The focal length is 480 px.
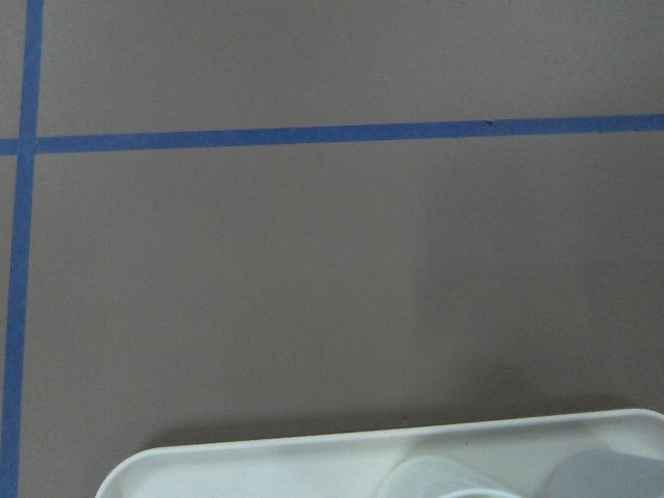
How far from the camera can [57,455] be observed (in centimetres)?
25.2

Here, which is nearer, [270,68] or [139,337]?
[139,337]

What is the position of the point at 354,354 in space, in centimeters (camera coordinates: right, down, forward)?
(1.2, 5.6, 26.2)

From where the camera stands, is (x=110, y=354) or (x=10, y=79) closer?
(x=110, y=354)

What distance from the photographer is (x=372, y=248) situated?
0.888 feet

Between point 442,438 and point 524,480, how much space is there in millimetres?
48

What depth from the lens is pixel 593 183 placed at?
0.277 m

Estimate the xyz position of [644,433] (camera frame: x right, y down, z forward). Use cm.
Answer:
(16.4, 9.5, 25.2)

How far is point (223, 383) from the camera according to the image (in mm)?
259

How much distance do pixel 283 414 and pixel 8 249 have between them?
17.8cm

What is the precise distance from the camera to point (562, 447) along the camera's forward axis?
253mm

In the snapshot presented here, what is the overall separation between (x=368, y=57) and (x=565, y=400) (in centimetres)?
22.3

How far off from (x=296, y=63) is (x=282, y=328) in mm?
155

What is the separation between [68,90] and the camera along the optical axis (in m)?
0.282

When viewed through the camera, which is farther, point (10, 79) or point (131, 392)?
point (10, 79)

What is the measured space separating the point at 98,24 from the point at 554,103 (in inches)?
10.87

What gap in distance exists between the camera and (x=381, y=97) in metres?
0.284

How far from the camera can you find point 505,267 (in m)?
0.270

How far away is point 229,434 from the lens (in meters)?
0.255

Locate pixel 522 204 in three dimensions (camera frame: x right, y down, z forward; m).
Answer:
(0.108, -0.027, 0.275)

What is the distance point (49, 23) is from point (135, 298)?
0.176 metres
